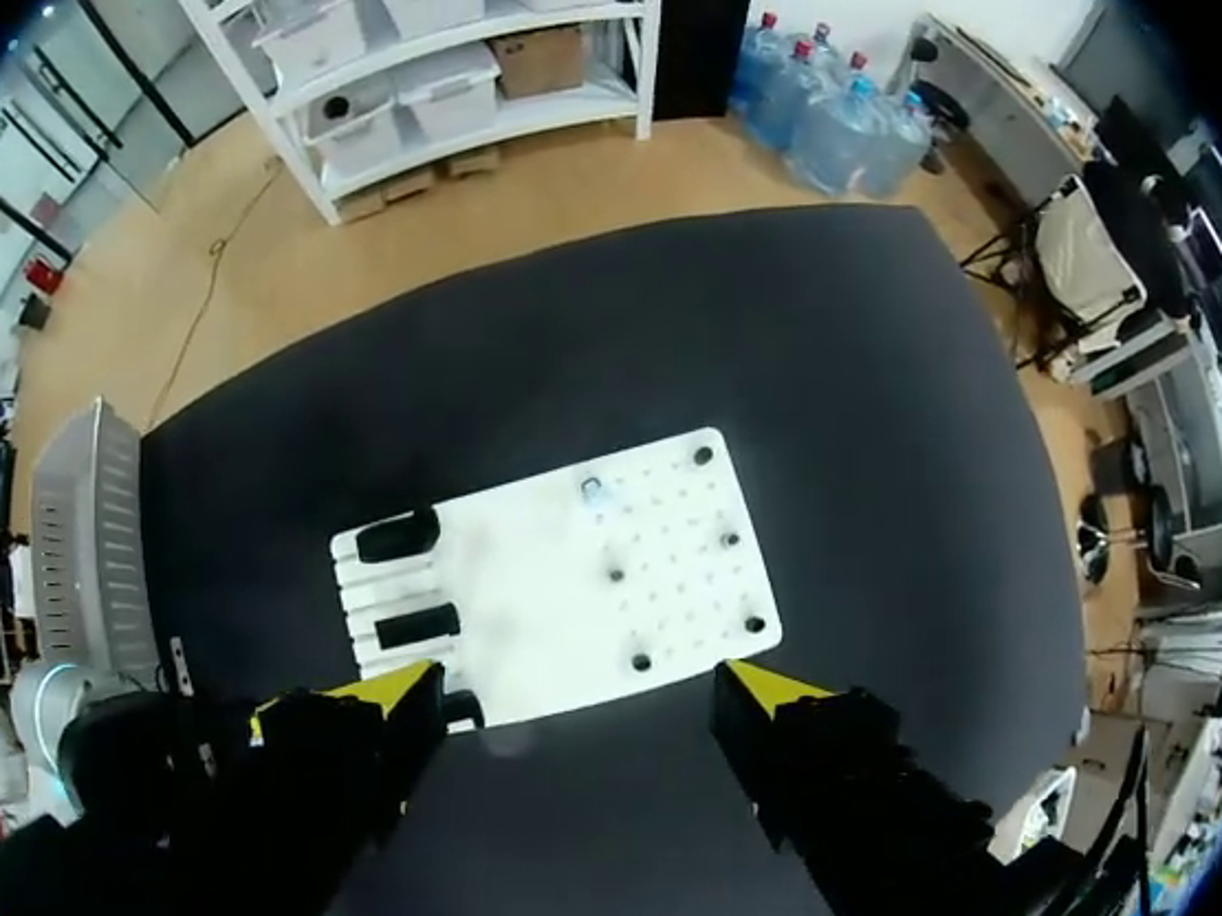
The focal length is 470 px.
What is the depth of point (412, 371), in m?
0.34
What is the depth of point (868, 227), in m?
0.37
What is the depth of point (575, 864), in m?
0.28
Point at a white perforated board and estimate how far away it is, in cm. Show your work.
Location: (553, 637)
Edge pixels: (523, 481), (587, 706)
Apparent size = √((587 - 523)² + (706 - 481)²) = 234 px
Physical size ≈ 15.8 cm
Distance from the camera = focal length × physical size / apparent size = 470 × 15.8 / 234 = 31.7 cm
